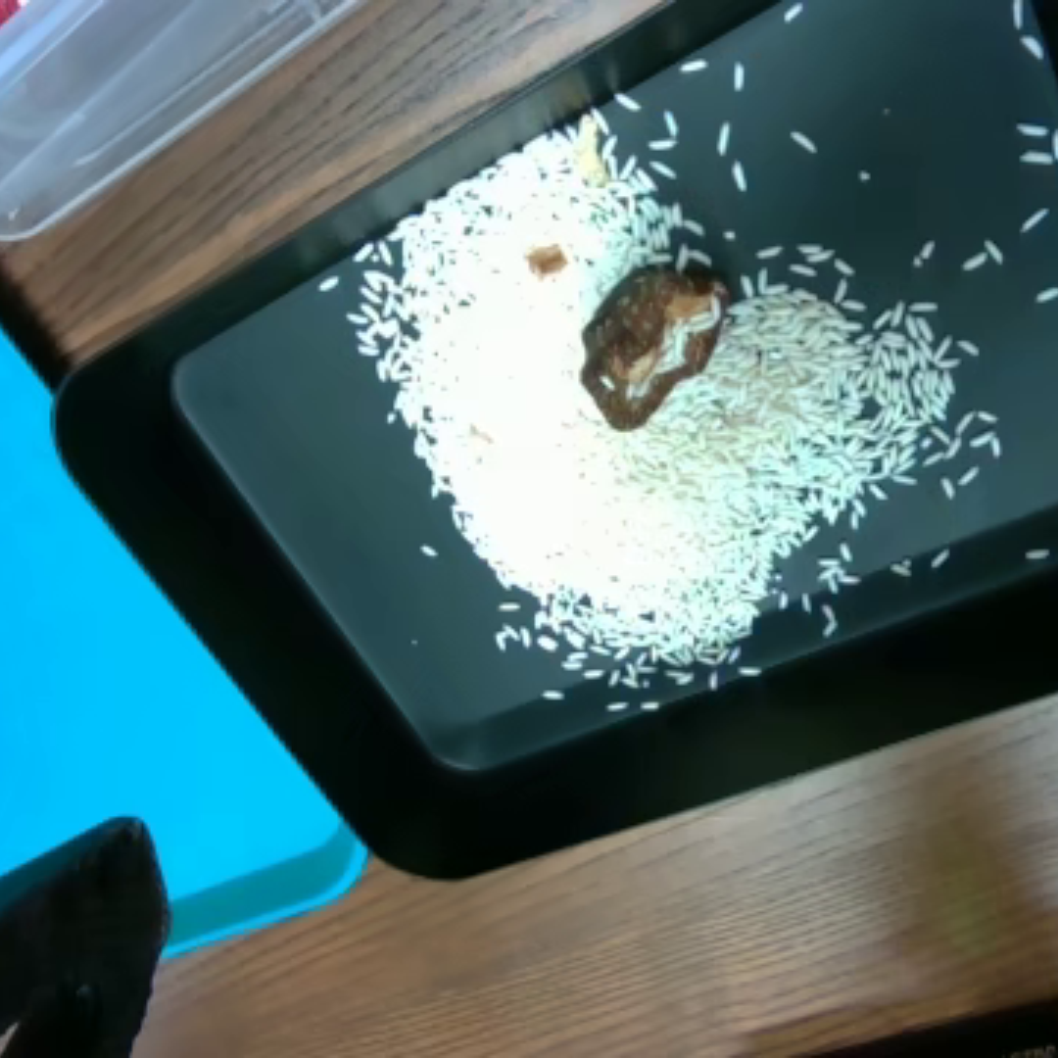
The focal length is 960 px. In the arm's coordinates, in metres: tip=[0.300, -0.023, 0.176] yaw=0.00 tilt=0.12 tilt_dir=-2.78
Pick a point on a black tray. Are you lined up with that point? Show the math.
Black tray: pixel (224, 436)
Going straight down, the gripper lands at: (688, 369)
Gap right in the image ≈ -0.137 m
Gap up in the image ≈ -0.030 m
Image right, in the arm's axes = (cos(yaw), sin(yaw)) = (cos(0.00), sin(0.00)) = (1.000, 0.000)
Image up, in the arm's axes = (-sin(yaw), cos(yaw)) = (0.000, 1.000)
Move = gap right · image right + gap up · image up = -0.137 · (1.000, 0.000) + (-0.030) · (0.000, 1.000) = (-0.137, -0.030) m
Target = tip + move = (0.300, -0.023) + (-0.137, -0.030) = (0.163, -0.053) m
Length of the move = √((-0.137)² + (-0.030)²) = 0.140 m
Lined up (within 0.02 m)? 0.140 ≥ 0.02, so no
